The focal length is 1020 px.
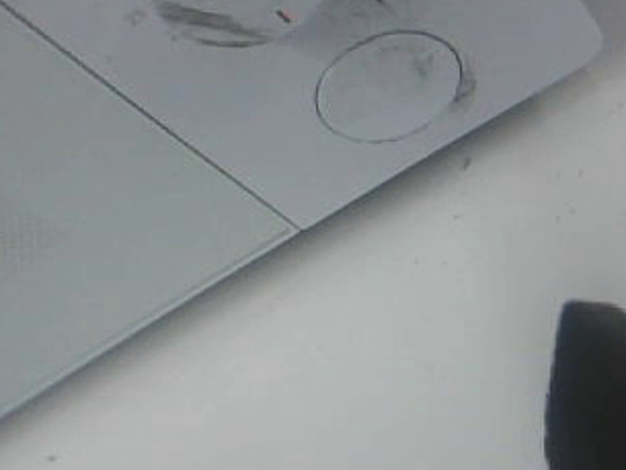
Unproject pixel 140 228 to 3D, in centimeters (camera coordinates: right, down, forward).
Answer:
(-4.4, -0.1, 26.3)

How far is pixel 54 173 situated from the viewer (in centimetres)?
24.1

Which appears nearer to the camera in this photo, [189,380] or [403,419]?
[403,419]

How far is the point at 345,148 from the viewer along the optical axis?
0.254 metres

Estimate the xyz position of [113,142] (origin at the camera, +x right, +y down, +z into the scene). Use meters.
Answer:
(-0.047, -0.021, 0.237)

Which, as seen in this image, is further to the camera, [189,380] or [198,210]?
[189,380]

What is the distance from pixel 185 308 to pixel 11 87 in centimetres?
11.3

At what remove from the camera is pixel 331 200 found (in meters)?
0.269

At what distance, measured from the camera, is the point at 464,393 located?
0.250 meters

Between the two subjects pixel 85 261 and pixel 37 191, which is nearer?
pixel 37 191

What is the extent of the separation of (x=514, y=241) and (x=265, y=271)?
0.251 ft

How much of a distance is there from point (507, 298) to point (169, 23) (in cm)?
11.1

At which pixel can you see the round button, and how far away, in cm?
[393,87], 24.1 cm

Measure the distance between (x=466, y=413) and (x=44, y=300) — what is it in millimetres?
115

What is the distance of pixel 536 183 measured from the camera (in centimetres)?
26.4

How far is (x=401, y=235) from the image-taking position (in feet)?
0.920

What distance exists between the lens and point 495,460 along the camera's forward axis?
0.784 feet

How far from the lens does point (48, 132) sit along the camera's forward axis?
0.230 metres
